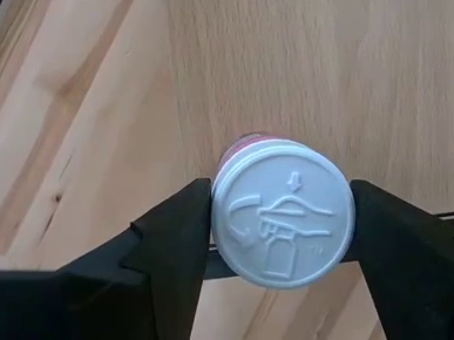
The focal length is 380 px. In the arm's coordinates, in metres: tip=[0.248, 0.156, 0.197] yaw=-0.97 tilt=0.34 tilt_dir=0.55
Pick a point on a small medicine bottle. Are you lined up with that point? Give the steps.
Small medicine bottle: at (282, 219)
Going straight down, the gripper lands at: (287, 198)
Gap right in the picture ≈ -0.003 m
Gap up in the picture ≈ -0.001 m
Picture right, in the arm's axes = (cos(yaw), sin(yaw)) = (cos(-0.97), sin(-0.97)) = (0.565, -0.825)
Picture up, in the arm's axes = (-sin(yaw), cos(yaw)) = (0.825, 0.565)
Move = gap right × picture right + gap up × picture up = -0.003 × (0.565, -0.825) + (-0.001) × (0.825, 0.565) = (-0.003, 0.002) m
Goal = tip + move = (0.248, 0.156) + (-0.003, 0.002) = (0.245, 0.158) m
Length of the move = √((-0.003)² + 0.002²) = 0.004 m
Lined up (within 0.02 m)? 0.004 < 0.02, so yes
